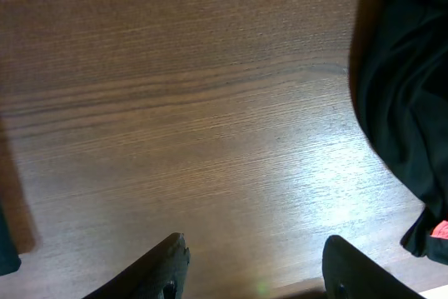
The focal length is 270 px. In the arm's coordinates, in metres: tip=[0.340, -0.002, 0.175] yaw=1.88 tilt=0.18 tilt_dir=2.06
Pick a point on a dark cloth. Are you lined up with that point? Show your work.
Dark cloth: at (442, 40)
Where the gripper would land: (220, 113)
Error right in the image ≈ 0.195 m
Error up in the image ≈ 0.067 m
Image right, in the arm's axes = (cos(yaw), sin(yaw)) = (cos(1.88), sin(1.88)) = (-0.304, 0.953)
Image up, in the arm's axes = (-sin(yaw), cos(yaw)) = (-0.953, -0.304)
Move = error right · image right + error up · image up = 0.195 · (-0.304, 0.953) + 0.067 · (-0.953, -0.304) = (-0.123, 0.165) m
Target = tip + move = (0.340, -0.002) + (-0.123, 0.165) = (0.217, 0.163) m
Distance to move = √((-0.123)² + 0.165²) = 0.206 m
Lined up (within 0.02 m)? 0.206 ≥ 0.02, so no
